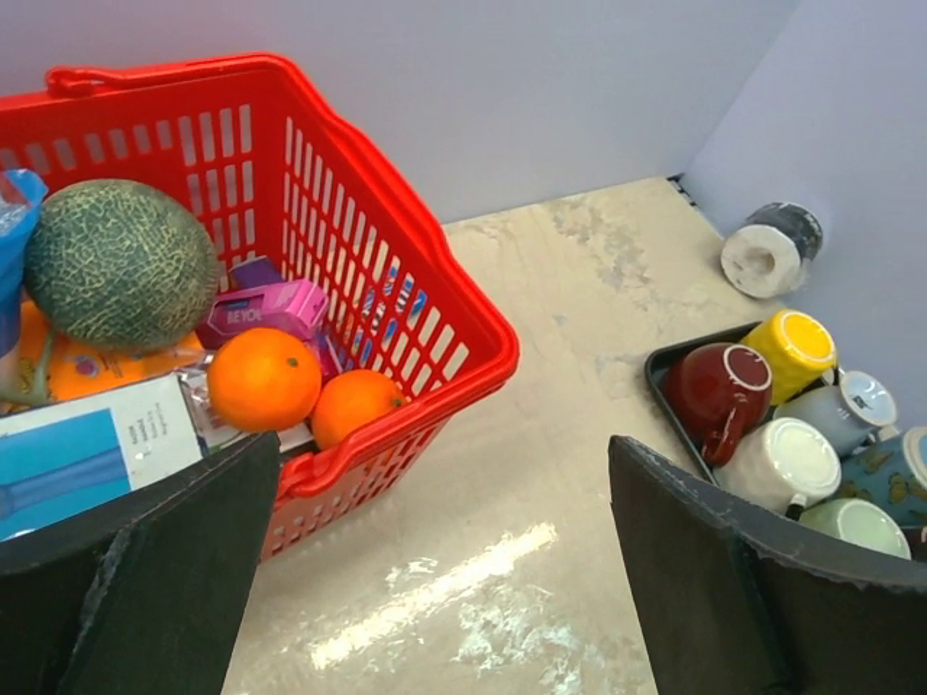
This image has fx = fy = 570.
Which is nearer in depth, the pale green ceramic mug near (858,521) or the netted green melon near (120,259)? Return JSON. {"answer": "netted green melon"}
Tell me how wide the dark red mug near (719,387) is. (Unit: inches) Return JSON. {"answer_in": 4.2}
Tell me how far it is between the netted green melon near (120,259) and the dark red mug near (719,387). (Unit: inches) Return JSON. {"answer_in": 21.3}
